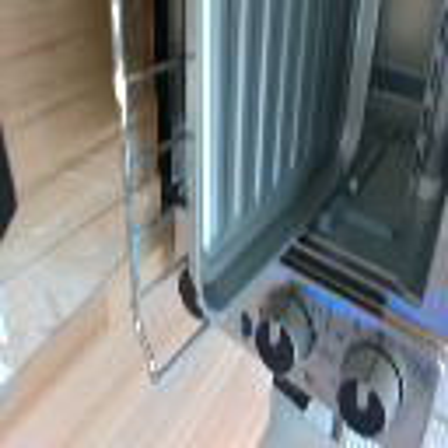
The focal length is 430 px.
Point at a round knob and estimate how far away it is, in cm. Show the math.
Pixel: (285, 334)
Edge pixels: (260, 332), (309, 332)
Span in the image = 309 - 260 = 49 px
Physical span ~ 3.1 cm
Depth = focal length * physical span / span in the image = 430 * 3.1 / 49 = 27.2 cm
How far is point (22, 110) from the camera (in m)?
0.231
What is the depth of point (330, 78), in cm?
30.6
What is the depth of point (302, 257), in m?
0.286
